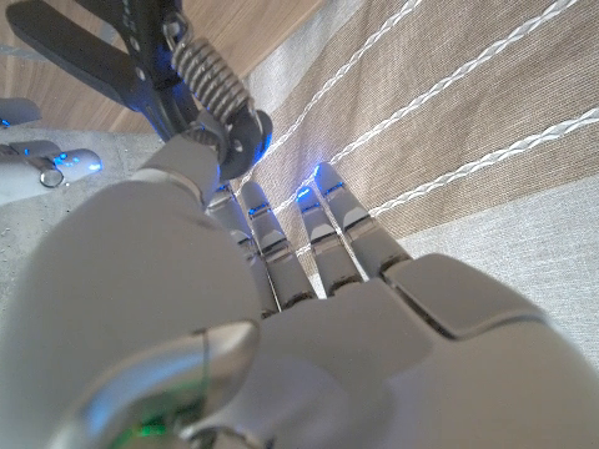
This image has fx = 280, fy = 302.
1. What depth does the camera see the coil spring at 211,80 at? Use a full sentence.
From where the picture was taken, the coil spring at 211,80 is about 0.096 m away.
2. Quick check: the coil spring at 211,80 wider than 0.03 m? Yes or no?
no
